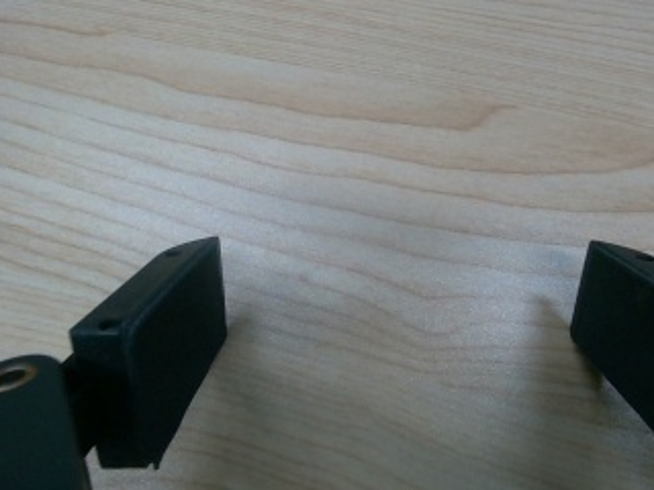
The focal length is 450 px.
Checking the spot at <238, 411> against the spot at <80, 107>, the farther from the camera turns out to be the spot at <80, 107>.
From the lens, the spot at <197, 107> is about 6 inches away.
In camera coordinates, the spot at <477, 444> has a depth of 5 inches.
Looking at the spot at <385, 99> and the spot at <366, 370>, the camera sits closer to the spot at <366, 370>.
The distance from the spot at <477, 444> to the spot at <223, 254> is 4 inches.
The depth at the spot at <223, 254> is 6 inches.
As the crow flies, the spot at <80, 107> to the spot at <238, 411> is 5 inches.
